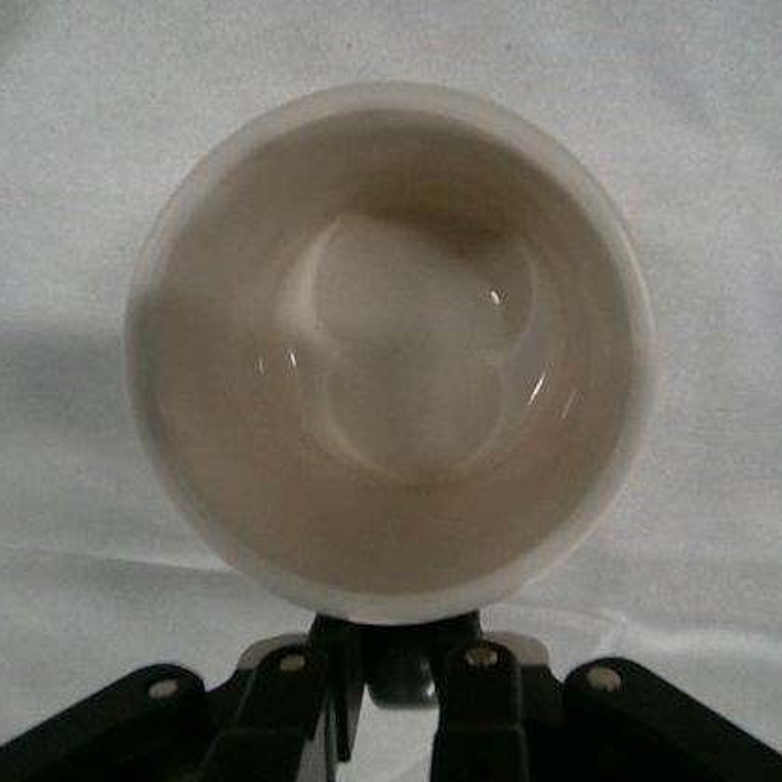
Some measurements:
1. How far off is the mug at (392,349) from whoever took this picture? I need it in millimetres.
199
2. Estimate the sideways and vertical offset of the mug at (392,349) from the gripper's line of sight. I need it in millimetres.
left by 5, then up by 51
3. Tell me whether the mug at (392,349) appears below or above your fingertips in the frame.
above
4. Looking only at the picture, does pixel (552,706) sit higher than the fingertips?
no
